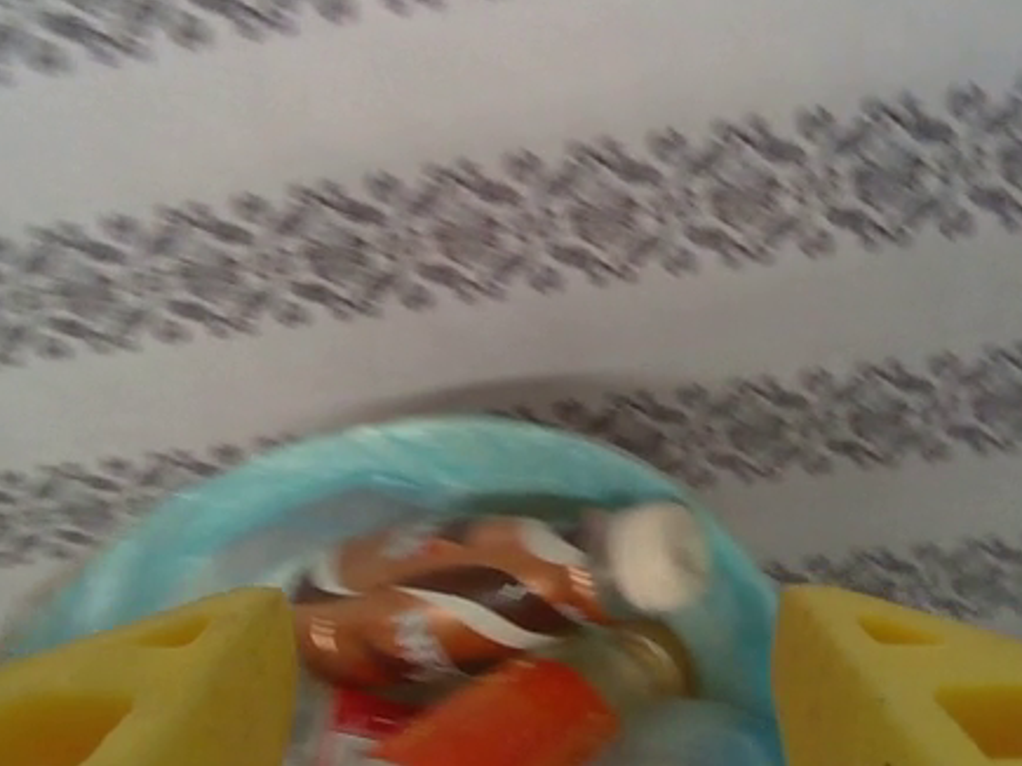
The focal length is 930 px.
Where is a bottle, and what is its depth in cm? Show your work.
Location: (461, 595)
Endpoints: (489, 517), (513, 653)
Apparent size = sqrt((513 - 489)^2 + (653 - 517)^2) = 138 px
Real size: about 4.5 cm
Depth = focal length * real size / apparent size = 930 * 4.5 / 138 = 30.3 cm
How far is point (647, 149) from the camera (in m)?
0.380
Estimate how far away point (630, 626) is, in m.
0.305
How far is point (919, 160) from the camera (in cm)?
38.1
